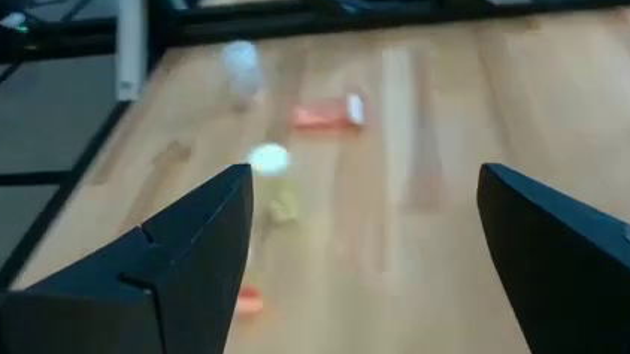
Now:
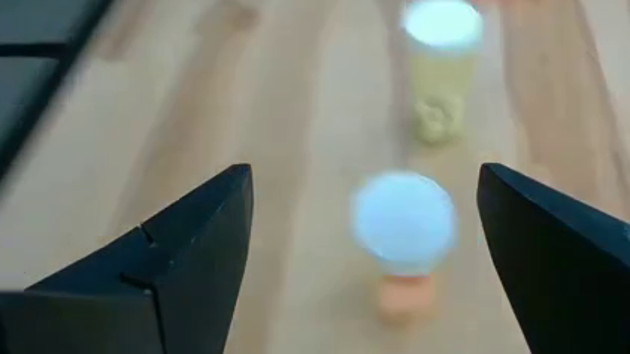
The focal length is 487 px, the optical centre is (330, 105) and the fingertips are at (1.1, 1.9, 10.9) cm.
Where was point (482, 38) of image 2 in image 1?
[324, 161]
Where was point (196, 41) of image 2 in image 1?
[152, 169]
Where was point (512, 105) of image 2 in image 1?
[332, 201]
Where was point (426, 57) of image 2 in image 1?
[285, 174]
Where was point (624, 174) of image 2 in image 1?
[383, 238]
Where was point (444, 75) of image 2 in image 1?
[294, 185]
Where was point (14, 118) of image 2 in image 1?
[31, 228]
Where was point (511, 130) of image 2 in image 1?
[327, 216]
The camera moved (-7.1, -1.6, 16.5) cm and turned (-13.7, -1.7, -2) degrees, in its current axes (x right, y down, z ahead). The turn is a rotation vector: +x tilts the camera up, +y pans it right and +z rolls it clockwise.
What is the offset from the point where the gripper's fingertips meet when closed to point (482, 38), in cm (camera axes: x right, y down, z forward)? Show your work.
In image 1: (324, 161)
Lens distortion: small
Corrected for the turn = (324, 161) rotated by (13.7, 1.7, 2) degrees = (339, 44)
Shift in x = 339 − 482 = -143 px
Pixels from centre = 339 − 330 = 9 px
Depth = (focal length × move right − pixels from centre × move ahead) ÷ shift = (487 × (-7.1) − 9 × 16.5) ÷ (-143) = (-3457.7 − 148.5) ÷ (-143) = -3606.2 ÷ (-143) = 25.2 cm
Right of the camera = (x − centre x) × depth ÷ focal length = (482 − 330) × 25.2 ÷ 487 = 7.9 cm
Down from the camera = (y − centre y) × depth ÷ focal length = (38 − 105) × 25.2 ÷ 487 = -3.5 cm
Offset = (right, down, depth) − fingertips = (7.9, -3.5, 25.2) − (1.1, 1.9, 10.9) = (6.8, -5.4, 14.3) cm
Is that point where the fingertips would close? no
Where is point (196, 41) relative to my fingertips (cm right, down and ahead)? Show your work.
In image 1: (152, 169)
Lens distortion: small
Corrected for the turn = (152, 169) rotated by (13.7, 1.7, 2) degrees = (168, 46)
Shift in x = 168 − 196 = -28 px
Pixels from centre = 168 − 330 = -162 px
Depth = (focal length × move right − pixels from centre × move ahead) ÷ shift = (487 × (-7.1) − (-162) × 16.5) ÷ (-28) = (-3457.7 − (-2673)) ÷ (-28) = -784.7 ÷ (-28) = 28.0 cm
Right of the camera = (x − centre x) × depth ÷ focal length = (196 − 330) × 28.0 ÷ 487 = -7.7 cm
Down from the camera = (y − centre y) × depth ÷ focal length = (41 − 105) × 28.0 ÷ 487 = -3.7 cm
Offset = (right, down, depth) − fingertips = (-7.7, -3.7, 28.0) − (1.1, 1.9, 10.9) = (-8.8, -5.6, 17.1) cm
Is that point where the fingertips would close? no
